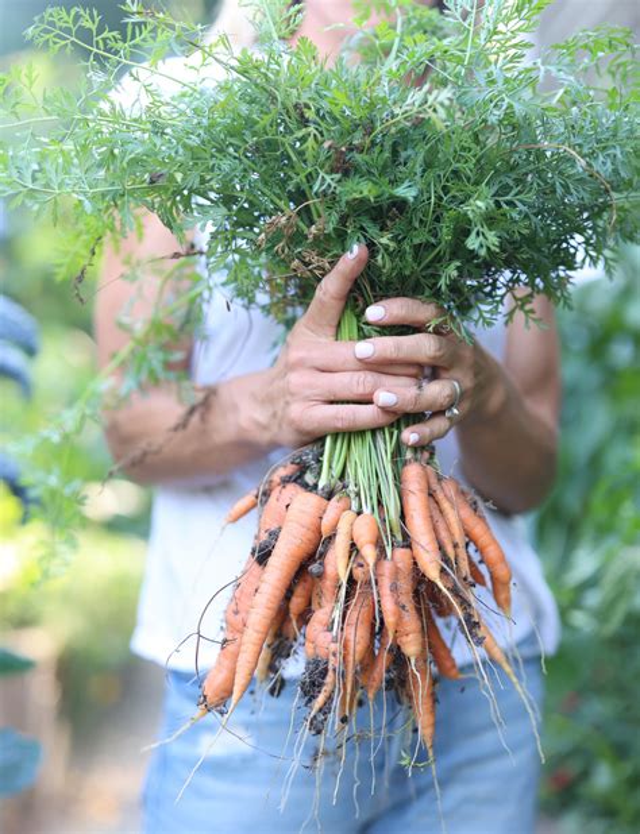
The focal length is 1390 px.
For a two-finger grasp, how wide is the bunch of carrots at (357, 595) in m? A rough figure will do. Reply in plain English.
From the image, the width of the bunch of carrots at (357, 595) is estimated at 0.20 metres.
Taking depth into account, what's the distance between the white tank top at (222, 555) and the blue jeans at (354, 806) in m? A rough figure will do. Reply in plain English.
The white tank top at (222, 555) and the blue jeans at (354, 806) are 0.20 metres apart.
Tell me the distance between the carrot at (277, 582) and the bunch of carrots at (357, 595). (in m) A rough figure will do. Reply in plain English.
The carrot at (277, 582) and the bunch of carrots at (357, 595) sit about 0.05 metres from each other.
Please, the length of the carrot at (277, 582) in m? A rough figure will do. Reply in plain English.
The object referred to as the carrot at (277, 582) is roughly 0.14 metres long.
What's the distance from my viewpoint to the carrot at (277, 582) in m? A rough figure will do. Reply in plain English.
The carrot at (277, 582) is at a depth of 0.87 metres.
